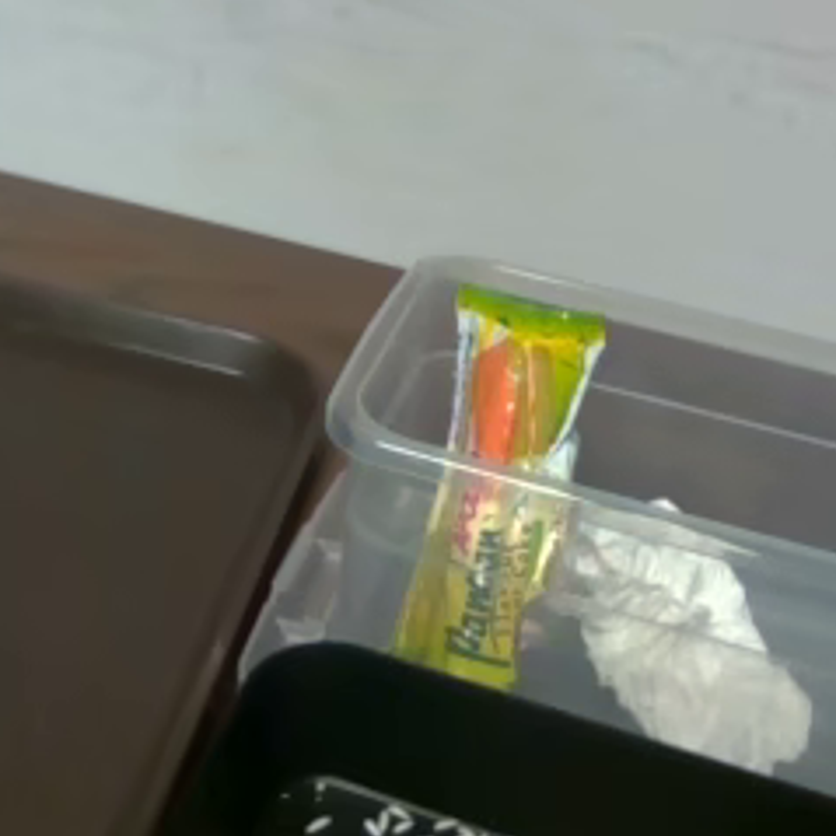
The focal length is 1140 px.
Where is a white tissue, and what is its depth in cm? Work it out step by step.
Location: (694, 680)
Opposite edges: (609, 686), (747, 604)
Span in pixels = sqrt((747 - 609)**2 + (686 - 604)**2) = 161 px
Real span ~ 4.6 cm
Distance = focal length * real span / span in pixels = 1140 * 4.6 / 161 = 32.6 cm
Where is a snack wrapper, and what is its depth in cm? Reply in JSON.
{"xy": [533, 344], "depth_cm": 35.0}
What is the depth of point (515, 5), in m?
0.542
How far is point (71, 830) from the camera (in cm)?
28.3
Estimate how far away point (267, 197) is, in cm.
61.6
